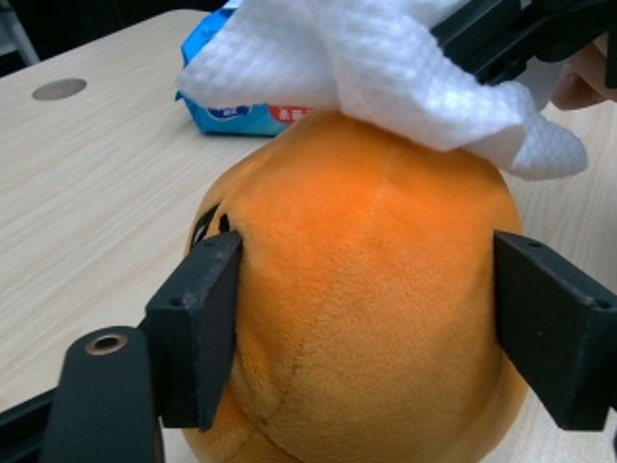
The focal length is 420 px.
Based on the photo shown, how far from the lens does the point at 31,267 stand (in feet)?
0.802

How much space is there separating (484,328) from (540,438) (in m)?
0.106

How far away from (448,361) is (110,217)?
0.813 ft

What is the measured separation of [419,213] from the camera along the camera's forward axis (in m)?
0.089

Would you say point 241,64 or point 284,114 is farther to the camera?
point 284,114

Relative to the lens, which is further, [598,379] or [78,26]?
[78,26]

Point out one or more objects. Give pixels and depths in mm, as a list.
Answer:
- round orange plush toy (369, 290): 91 mm

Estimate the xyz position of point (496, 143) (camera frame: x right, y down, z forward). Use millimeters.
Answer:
(47, -22, 102)

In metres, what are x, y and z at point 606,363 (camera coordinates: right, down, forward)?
(0.049, 0.022, 0.066)

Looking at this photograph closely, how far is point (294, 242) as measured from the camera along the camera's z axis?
0.083m

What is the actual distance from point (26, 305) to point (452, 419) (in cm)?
22.6

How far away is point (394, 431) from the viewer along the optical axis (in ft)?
0.259

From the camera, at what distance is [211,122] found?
0.324 metres

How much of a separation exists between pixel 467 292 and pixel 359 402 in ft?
0.102

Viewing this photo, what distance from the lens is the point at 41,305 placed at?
22.4 cm

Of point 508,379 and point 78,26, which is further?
point 78,26

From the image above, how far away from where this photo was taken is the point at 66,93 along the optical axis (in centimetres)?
41.4

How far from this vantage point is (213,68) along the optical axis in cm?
9.7
